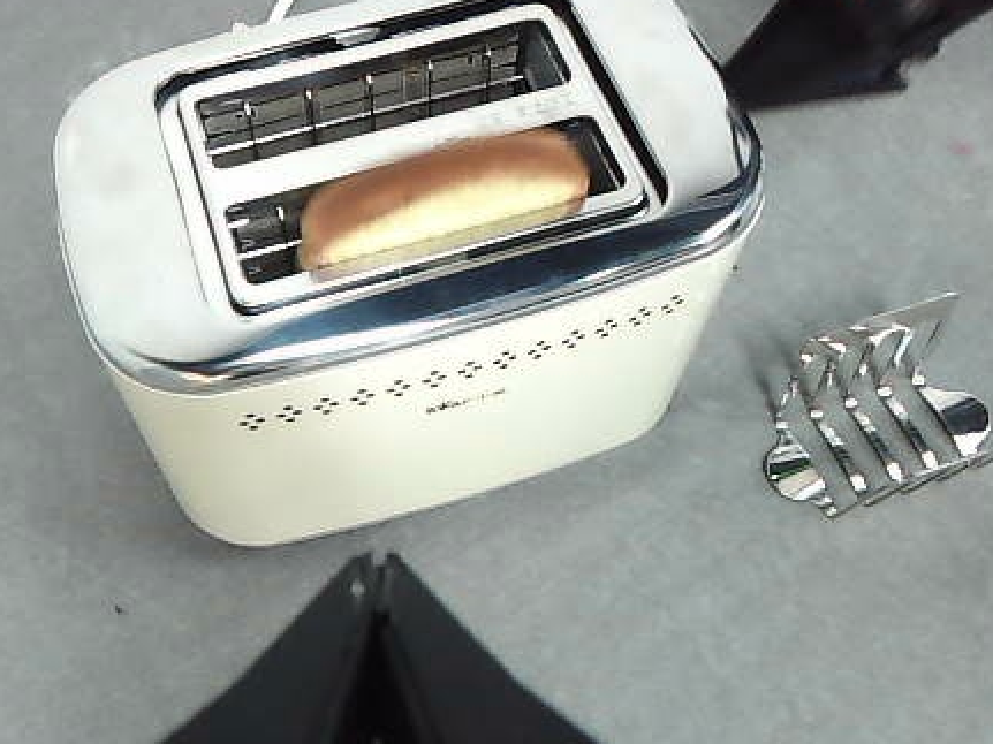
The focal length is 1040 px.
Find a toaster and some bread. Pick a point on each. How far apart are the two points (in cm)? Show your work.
Toaster: at (307, 404), depth ≈ 36.6 cm
Bread: at (452, 196), depth ≈ 35.5 cm
Gap in the image plane ≈ 8.7 cm
Depth gap = 36.6 − 35.5 = 1.1 cm
Straight-line distance = √(gap in the image plane² + depth gap²) = √(8.7² + 1.1²) = 8.8 cm
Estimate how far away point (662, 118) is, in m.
0.383
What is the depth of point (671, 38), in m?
0.403
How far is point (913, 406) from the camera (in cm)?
52.1
